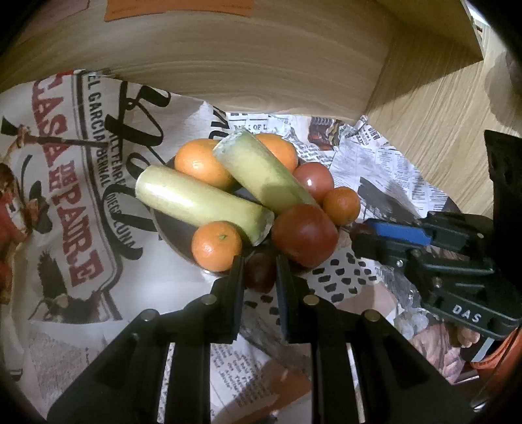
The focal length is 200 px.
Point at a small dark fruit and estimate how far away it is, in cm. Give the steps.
Pixel: (260, 272)
Edges: (260, 252), (260, 292)
Size in the image = 292 - 252 = 40 px
Actual size ≈ 2.4 cm
Distance = focal length * actual size / size in the image = 200 * 2.4 / 40 = 12.0 cm
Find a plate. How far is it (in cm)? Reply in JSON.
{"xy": [170, 225], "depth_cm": 15.4}
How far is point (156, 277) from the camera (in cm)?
13.7
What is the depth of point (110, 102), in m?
0.129
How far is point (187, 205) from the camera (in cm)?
14.4
